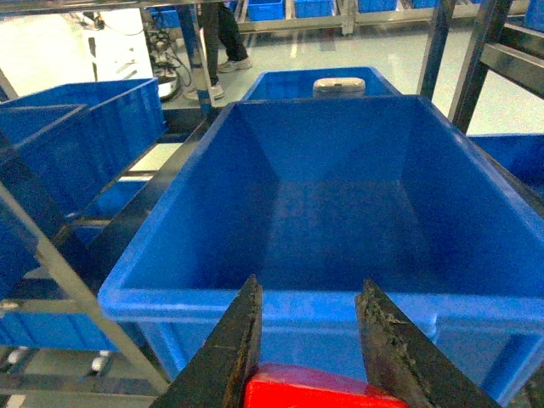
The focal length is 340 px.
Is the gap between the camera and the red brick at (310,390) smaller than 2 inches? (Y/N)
N.
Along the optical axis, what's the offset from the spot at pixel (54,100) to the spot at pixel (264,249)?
-19.5 inches.
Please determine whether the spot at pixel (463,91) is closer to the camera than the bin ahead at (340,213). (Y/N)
N.
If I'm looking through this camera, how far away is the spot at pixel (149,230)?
12.2 inches.
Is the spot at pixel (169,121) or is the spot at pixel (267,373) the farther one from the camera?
The spot at pixel (169,121).
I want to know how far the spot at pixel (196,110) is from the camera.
42.0 inches.
